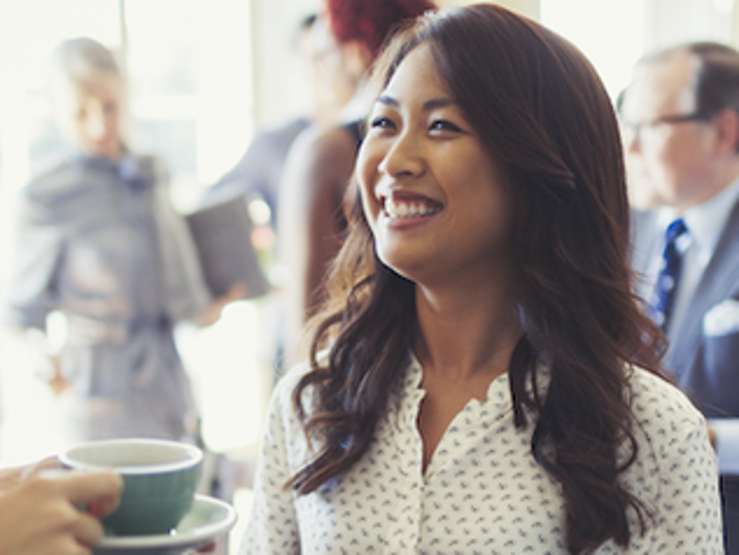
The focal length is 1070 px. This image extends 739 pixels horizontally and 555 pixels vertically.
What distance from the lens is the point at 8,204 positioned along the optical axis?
11.9ft

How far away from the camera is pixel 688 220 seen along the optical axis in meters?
2.21

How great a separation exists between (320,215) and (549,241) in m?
1.14

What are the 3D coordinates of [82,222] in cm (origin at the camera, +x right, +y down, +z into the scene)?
(-76, -14, 284)

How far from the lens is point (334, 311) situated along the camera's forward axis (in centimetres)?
143

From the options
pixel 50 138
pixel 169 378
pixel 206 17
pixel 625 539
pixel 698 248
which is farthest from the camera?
pixel 206 17

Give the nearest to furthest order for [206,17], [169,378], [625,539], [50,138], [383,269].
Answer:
1. [625,539]
2. [383,269]
3. [169,378]
4. [50,138]
5. [206,17]

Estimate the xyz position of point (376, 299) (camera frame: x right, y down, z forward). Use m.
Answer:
(0.01, 0.03, 1.35)

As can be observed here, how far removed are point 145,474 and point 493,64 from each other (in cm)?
60

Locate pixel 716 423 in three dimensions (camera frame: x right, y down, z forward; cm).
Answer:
(60, 25, 186)

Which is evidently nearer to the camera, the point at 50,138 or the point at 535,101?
the point at 535,101

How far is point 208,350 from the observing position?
4.66 m

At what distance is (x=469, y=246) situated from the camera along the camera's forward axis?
47.4 inches

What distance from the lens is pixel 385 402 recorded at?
1.24 metres

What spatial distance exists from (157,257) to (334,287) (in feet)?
5.01

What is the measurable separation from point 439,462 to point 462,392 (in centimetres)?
10

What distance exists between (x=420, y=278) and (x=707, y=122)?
1189 millimetres

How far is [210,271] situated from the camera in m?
3.04

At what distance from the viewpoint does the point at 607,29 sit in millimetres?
6569

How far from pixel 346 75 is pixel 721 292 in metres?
1.03

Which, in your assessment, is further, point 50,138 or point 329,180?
point 50,138

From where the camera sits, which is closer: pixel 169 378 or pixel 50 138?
pixel 169 378

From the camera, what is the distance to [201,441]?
276cm
